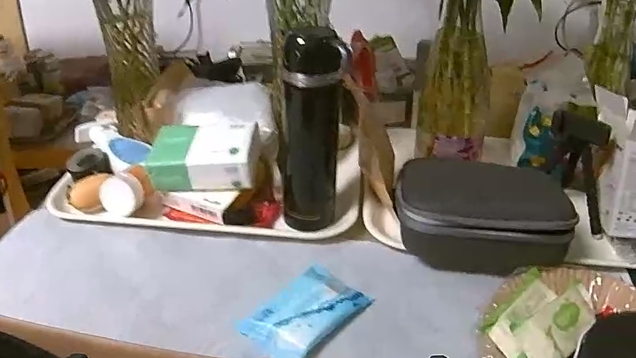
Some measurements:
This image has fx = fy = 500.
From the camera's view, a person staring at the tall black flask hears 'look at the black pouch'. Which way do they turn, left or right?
right

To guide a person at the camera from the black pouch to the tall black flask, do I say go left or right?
left

